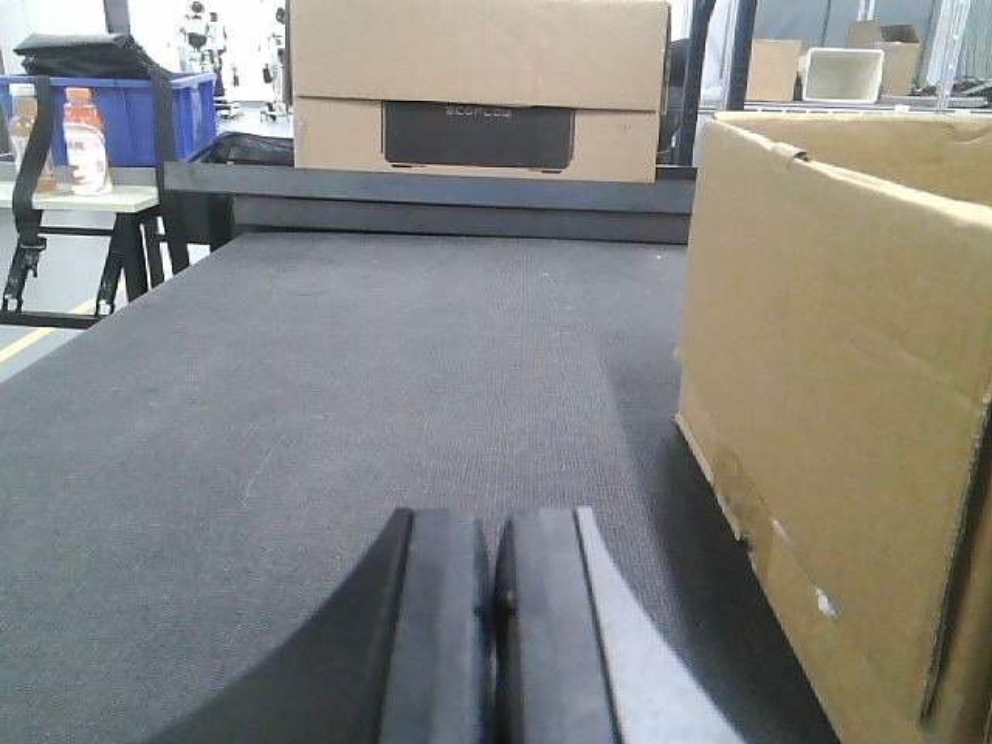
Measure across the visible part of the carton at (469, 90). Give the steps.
Actual size ≈ 50.7 cm
Opposite edges: (295, 90), (664, 90)
Apparent size = 664 - 295 = 369 px
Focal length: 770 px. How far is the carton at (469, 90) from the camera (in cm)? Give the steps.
Depth = focal length · actual size / apparent size = 770 · 50.7 / 369 = 105.8 cm
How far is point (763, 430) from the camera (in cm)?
34.1
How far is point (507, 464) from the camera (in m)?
0.461
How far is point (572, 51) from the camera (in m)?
0.998
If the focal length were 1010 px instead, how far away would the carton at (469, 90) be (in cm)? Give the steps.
Depth = focal length · actual size / apparent size = 1010 · 50.7 / 369 = 138.8 cm
